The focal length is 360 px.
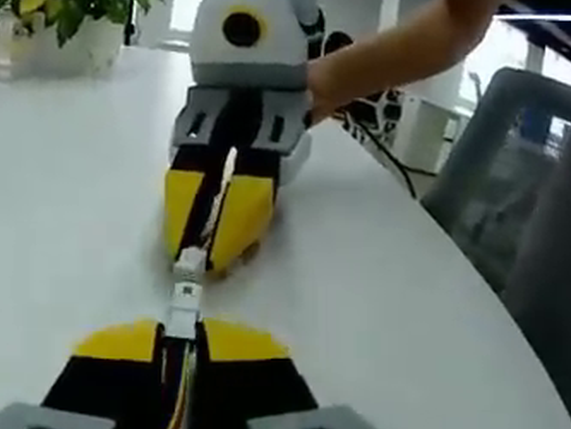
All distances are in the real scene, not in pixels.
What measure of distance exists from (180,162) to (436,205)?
0.27m

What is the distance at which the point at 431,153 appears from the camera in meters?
3.68

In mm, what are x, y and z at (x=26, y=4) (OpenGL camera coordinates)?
(-410, 340, -404)

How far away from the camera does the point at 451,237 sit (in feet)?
1.06

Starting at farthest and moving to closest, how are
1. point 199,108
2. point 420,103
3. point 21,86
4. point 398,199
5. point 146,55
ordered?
1. point 420,103
2. point 146,55
3. point 21,86
4. point 398,199
5. point 199,108

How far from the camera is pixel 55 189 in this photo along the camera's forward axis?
209 mm

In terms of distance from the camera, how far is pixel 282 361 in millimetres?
89

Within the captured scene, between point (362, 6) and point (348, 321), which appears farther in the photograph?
point (362, 6)

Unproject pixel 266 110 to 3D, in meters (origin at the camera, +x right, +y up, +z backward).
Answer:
(-0.011, 0.064, -0.219)

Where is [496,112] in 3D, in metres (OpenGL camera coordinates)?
(0.217, 0.086, -0.308)

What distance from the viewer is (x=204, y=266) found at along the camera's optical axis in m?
0.16

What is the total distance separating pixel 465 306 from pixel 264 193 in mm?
150

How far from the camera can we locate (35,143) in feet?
0.88

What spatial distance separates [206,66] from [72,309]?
0.17 meters

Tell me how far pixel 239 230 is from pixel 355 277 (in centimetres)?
8.8

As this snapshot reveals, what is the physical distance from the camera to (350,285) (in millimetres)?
204

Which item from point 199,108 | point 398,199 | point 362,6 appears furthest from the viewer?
point 362,6

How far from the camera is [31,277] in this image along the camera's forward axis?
13.5 centimetres

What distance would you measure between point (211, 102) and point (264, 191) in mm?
84

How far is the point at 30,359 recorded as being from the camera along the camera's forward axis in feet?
0.33

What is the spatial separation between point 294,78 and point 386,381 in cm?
18.3

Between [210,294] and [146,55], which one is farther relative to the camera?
[146,55]

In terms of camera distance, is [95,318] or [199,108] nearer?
[95,318]
